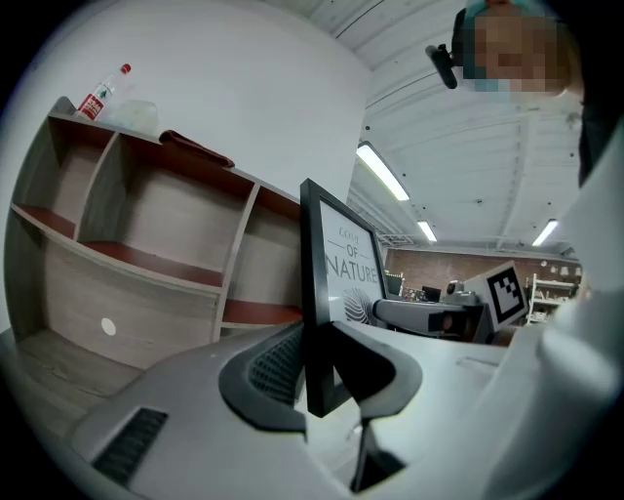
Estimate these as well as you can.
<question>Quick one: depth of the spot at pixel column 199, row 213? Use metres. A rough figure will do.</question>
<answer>0.31 m</answer>
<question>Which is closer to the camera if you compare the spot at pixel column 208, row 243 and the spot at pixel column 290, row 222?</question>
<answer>the spot at pixel column 208, row 243</answer>
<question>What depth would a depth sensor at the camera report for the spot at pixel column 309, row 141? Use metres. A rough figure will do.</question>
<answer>0.47 m</answer>
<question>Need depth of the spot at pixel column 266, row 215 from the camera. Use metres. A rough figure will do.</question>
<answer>0.41 m</answer>
